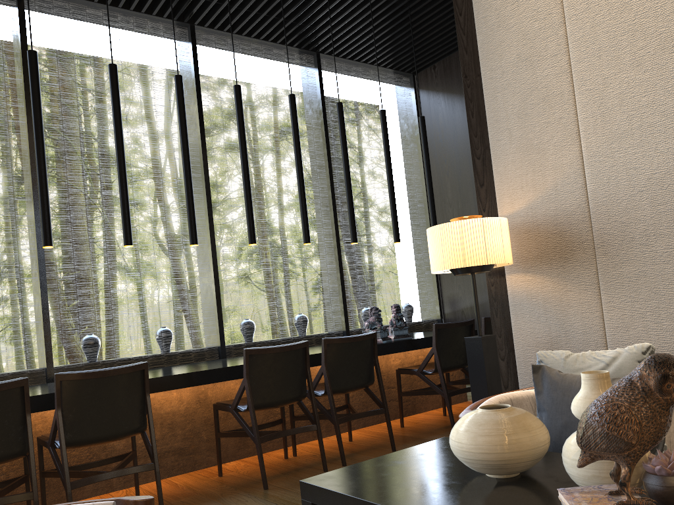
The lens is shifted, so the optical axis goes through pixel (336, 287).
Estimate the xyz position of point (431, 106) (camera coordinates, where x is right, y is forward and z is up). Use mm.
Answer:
(1181, 7285, 2263)

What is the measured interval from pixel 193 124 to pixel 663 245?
4.52 meters

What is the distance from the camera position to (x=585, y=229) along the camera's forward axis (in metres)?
2.55

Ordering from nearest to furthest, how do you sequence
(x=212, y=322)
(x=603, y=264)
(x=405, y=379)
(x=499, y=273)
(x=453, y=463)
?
(x=453, y=463) → (x=603, y=264) → (x=499, y=273) → (x=405, y=379) → (x=212, y=322)

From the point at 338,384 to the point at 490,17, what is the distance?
237 centimetres

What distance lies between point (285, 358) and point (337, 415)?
657 mm

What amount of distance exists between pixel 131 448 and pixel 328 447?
138 centimetres

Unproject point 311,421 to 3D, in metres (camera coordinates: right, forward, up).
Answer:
(-0.17, 3.74, -0.86)

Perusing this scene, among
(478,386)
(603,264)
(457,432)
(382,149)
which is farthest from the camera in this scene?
(382,149)

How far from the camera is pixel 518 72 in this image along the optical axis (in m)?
2.77

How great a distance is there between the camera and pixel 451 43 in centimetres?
669

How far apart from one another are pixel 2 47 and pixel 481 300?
5.31m

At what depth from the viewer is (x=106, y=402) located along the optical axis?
3.00 m

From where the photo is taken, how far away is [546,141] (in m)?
2.67

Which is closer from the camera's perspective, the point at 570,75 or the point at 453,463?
the point at 453,463

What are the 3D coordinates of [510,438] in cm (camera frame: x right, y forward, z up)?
(40, 135, -35)

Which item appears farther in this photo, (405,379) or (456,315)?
(456,315)

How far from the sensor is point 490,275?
9.67 feet

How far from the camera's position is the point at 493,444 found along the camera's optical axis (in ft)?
4.44

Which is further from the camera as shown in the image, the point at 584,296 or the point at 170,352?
the point at 170,352

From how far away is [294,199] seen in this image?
626 cm

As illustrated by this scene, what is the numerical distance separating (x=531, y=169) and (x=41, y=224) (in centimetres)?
291

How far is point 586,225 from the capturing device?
2.54m
